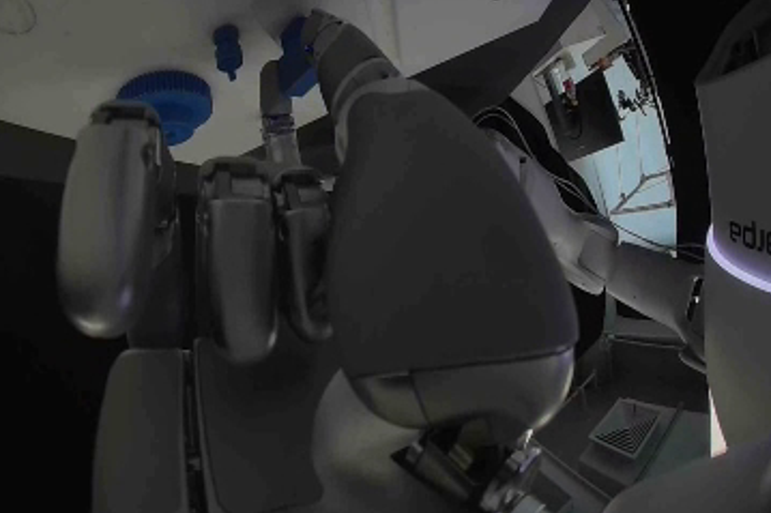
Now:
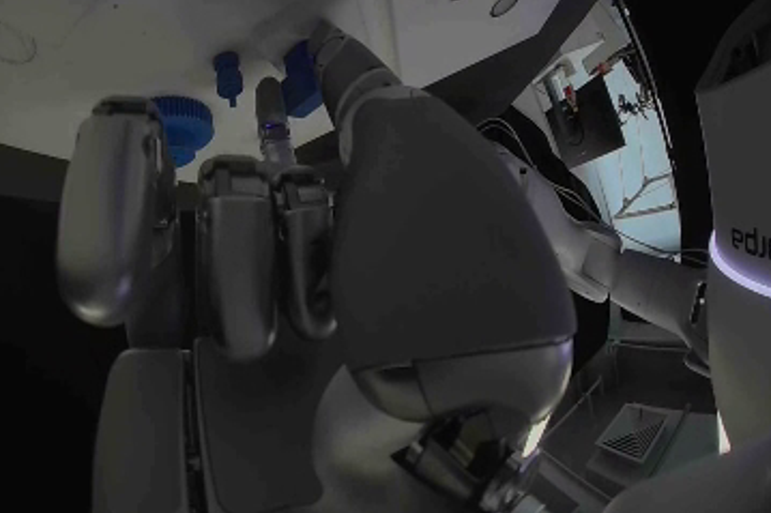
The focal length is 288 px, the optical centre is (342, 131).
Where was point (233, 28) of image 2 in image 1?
[233, 1]
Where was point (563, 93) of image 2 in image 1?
[563, 86]
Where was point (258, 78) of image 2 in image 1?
[259, 59]
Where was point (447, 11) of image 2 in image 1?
out of view
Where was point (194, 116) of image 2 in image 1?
[193, 92]
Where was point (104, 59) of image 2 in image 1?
[103, 30]
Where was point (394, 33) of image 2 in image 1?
[394, 11]
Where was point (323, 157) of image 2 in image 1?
[318, 141]
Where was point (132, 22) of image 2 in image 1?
out of view
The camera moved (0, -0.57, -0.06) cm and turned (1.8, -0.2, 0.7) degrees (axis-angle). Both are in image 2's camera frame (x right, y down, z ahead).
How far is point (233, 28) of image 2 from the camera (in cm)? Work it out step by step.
Same point in image 1: (233, 1)
Lens distortion: too large to triangulate
Depth by eye ≈ 12.3 cm
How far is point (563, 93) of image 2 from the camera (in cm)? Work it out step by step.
Same point in image 1: (563, 86)
Lens distortion: too large to triangulate
Depth by eye ≈ 136.9 cm
